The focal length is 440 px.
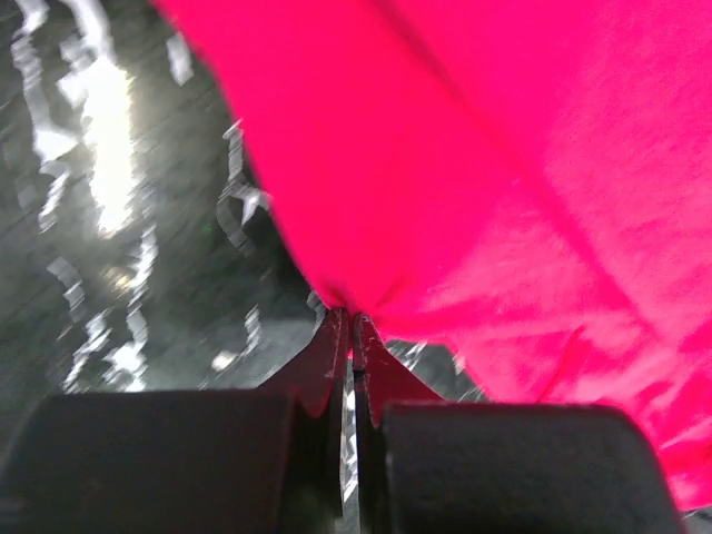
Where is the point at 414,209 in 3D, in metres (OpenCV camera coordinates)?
(0.018, -0.019, 0.138)

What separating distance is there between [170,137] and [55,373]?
0.090 metres

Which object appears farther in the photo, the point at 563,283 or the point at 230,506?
the point at 563,283

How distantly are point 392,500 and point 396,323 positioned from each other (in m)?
0.122

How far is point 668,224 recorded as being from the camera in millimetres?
155

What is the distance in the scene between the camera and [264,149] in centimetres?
12.5

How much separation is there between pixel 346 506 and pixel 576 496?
87 millimetres

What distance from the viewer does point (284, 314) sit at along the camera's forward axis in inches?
5.92

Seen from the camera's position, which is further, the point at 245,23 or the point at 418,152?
the point at 418,152

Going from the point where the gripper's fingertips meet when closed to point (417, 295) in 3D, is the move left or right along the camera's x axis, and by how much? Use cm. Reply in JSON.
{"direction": "right", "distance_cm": 2.2}

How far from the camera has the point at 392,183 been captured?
134 millimetres

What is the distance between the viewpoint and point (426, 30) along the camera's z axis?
114 mm

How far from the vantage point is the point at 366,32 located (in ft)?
0.375

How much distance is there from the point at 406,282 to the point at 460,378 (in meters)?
0.060

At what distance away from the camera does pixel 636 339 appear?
178mm

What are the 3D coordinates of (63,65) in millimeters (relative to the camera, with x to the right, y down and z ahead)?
(-73, -51, 107)

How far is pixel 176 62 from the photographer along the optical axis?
11.1 cm

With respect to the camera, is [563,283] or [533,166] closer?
[533,166]

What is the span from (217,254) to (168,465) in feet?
0.364

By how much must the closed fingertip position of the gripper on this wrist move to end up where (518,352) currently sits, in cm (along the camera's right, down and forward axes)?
(6.7, 1.3, 2.4)

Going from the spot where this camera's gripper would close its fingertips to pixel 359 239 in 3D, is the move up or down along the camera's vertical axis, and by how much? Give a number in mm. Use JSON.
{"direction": "up", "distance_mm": 29}

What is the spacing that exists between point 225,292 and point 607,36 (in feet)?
0.455

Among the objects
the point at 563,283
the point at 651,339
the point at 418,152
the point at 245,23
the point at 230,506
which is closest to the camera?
the point at 230,506

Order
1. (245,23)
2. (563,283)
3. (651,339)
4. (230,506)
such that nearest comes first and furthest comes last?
1. (230,506)
2. (245,23)
3. (563,283)
4. (651,339)

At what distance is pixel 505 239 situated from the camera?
0.483 feet

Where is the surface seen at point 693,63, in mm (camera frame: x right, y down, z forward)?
(103, -63, 131)

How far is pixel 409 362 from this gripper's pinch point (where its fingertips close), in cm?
3.5
